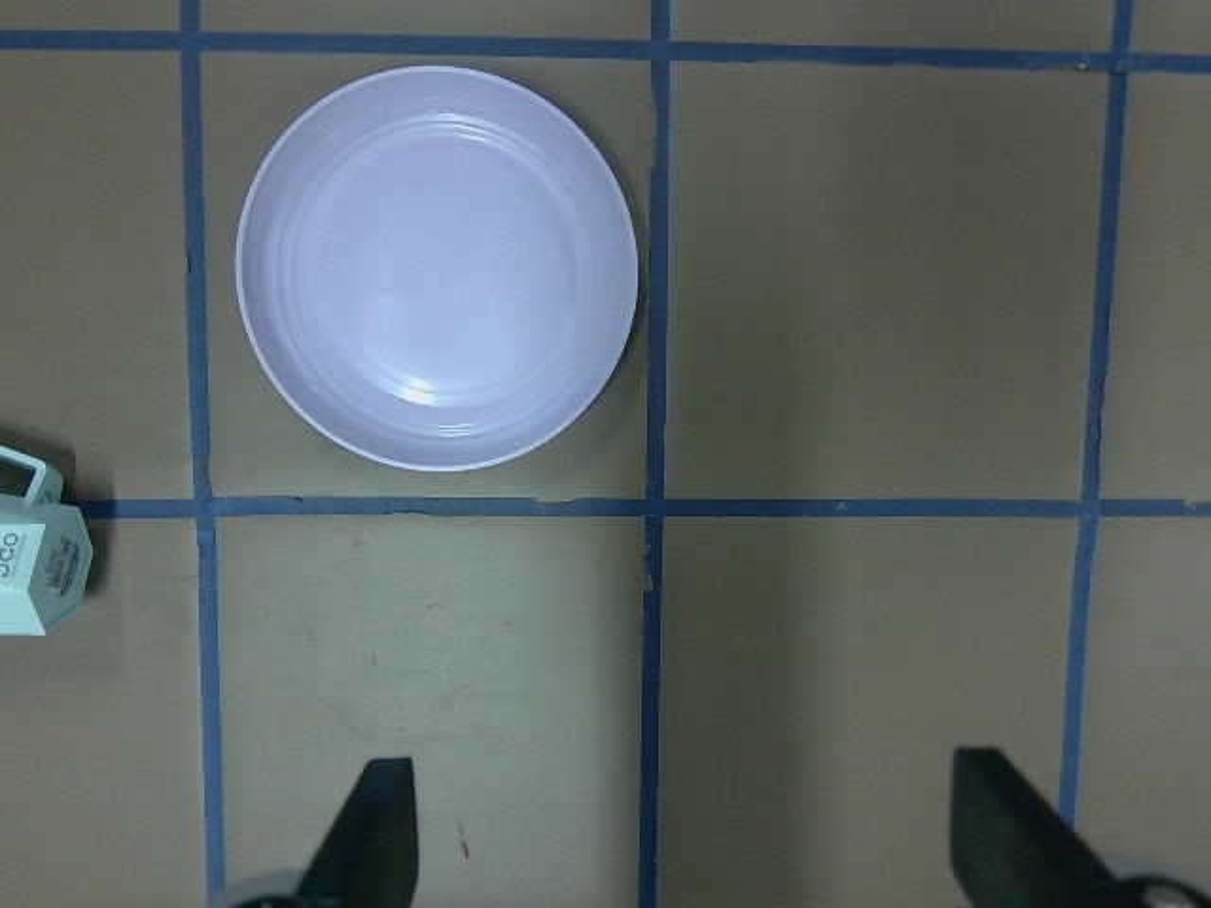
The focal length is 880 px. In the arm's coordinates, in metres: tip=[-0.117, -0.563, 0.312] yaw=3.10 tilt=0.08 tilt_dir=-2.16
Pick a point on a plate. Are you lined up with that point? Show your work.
Plate: pixel (439, 263)
Spot straight below the gripper: (615, 535)
Gap right in the picture ≈ -0.088 m
Gap up in the picture ≈ 0.146 m
Picture right, in the arm's axes = (cos(yaw), sin(yaw)) = (cos(3.10), sin(3.10)) = (-0.999, 0.042)
Picture up, in the arm's axes = (-sin(yaw), cos(yaw)) = (-0.042, -0.999)
Move = gap right × picture right + gap up × picture up = -0.088 × (-0.999, 0.042) + 0.146 × (-0.042, -0.999) = (0.082, -0.150) m
Goal = tip + move = (-0.117, -0.563) + (0.082, -0.150) = (-0.035, -0.713) m
Length of the move = √(0.082² + (-0.150)²) = 0.171 m
Lined up (within 0.02 m)? 0.171 ≥ 0.02, so no
